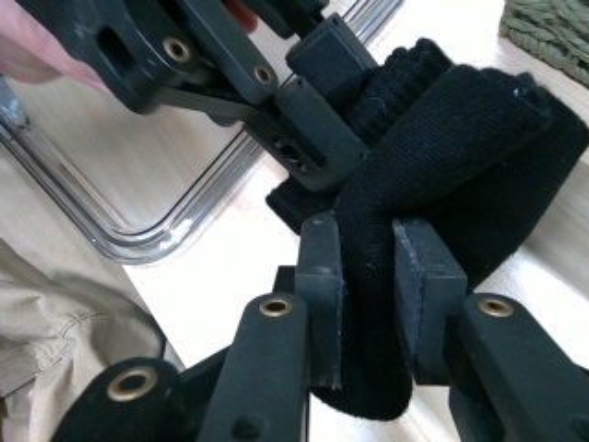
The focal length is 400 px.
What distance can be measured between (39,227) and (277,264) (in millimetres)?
169

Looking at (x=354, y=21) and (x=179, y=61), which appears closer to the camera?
(x=179, y=61)

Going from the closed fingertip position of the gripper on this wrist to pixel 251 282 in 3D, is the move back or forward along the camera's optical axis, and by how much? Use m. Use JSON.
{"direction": "forward", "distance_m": 0.043}

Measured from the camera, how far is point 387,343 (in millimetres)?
84

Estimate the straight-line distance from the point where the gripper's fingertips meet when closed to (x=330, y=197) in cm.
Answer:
2.4

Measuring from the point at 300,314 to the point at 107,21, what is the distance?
7.0 centimetres

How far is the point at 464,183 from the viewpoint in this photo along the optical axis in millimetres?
89

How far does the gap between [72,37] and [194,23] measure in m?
0.03

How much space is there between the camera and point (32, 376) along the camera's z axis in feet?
0.73

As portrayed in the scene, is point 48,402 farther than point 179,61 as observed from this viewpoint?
Yes

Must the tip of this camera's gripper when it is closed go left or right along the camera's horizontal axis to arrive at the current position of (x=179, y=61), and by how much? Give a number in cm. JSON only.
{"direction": "left", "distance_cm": 4.3}

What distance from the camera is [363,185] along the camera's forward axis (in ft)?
0.30

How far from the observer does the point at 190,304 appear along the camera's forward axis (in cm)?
15.9

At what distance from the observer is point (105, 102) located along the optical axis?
205mm

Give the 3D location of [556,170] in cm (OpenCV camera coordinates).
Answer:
(6.2, -1.2, 8.9)

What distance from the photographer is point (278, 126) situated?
112 mm

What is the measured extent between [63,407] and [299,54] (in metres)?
0.20

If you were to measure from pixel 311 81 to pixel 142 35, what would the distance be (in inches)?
2.33

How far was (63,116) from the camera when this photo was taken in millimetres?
211

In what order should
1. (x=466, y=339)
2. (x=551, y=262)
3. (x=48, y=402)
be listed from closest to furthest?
1. (x=466, y=339)
2. (x=551, y=262)
3. (x=48, y=402)

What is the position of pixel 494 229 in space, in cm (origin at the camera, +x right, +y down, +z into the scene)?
(4.8, 0.2, 9.2)

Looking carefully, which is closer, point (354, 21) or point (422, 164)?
point (422, 164)

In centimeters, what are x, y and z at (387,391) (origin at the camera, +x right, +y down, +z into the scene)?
(2.1, 3.8, 8.7)

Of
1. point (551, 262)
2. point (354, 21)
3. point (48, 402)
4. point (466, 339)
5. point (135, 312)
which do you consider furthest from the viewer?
point (135, 312)

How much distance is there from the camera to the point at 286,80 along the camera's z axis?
0.578 feet

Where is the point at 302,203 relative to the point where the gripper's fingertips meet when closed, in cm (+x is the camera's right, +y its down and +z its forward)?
(-1.5, -1.4, 2.3)
